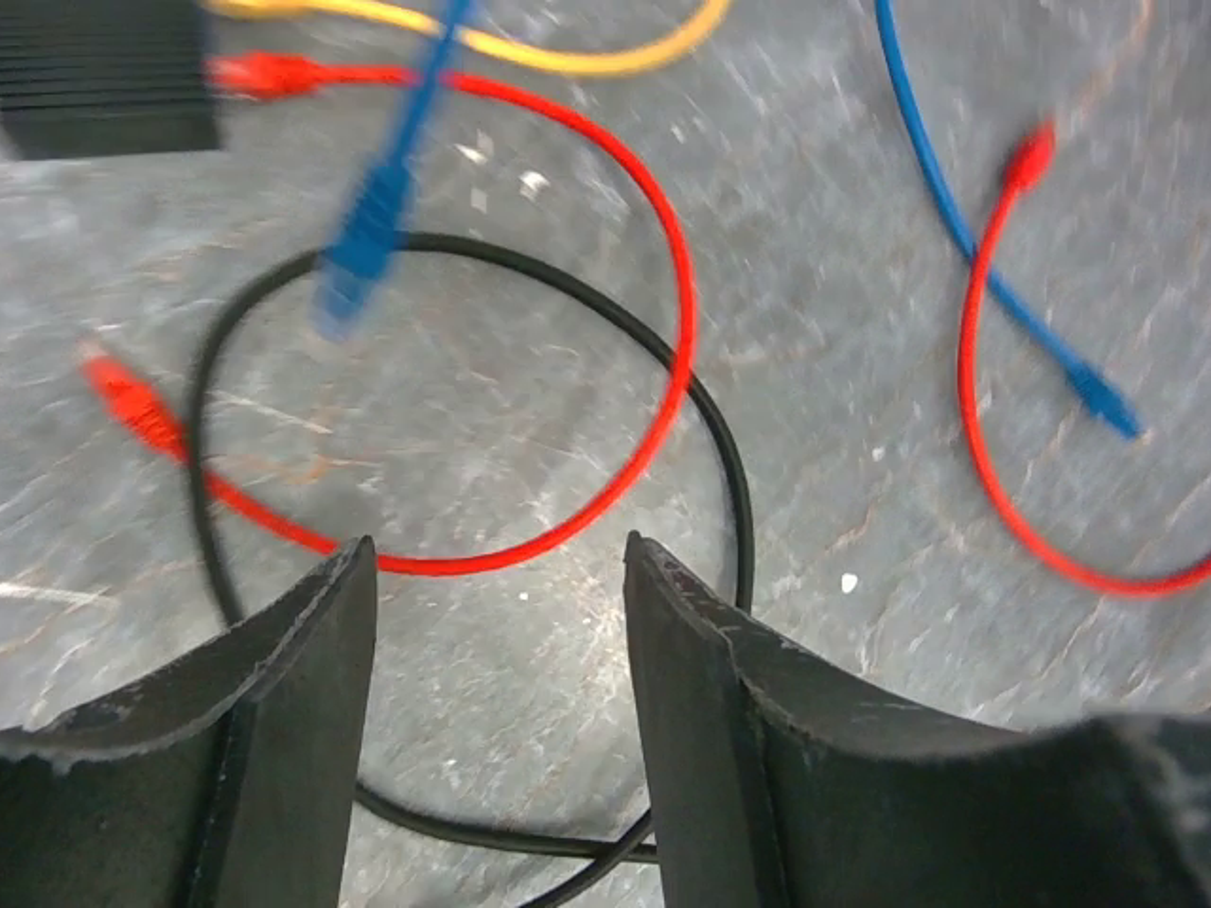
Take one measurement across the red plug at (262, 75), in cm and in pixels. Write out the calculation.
Physical size ≈ 3.7 cm
Edges: (209, 75), (324, 75)
Size in the image = 324 − 209 = 115 px
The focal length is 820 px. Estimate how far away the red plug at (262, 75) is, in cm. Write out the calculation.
Depth = focal length × physical size ÷ size in the image = 820 × 3.7 ÷ 115 = 26.4 cm
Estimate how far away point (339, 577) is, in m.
0.121
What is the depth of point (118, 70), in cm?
24.9
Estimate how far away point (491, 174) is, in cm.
30.3
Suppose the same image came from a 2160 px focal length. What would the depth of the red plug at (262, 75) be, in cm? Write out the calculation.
Depth = focal length × physical size ÷ size in the image = 2160 × 3.7 ÷ 115 = 69.5 cm
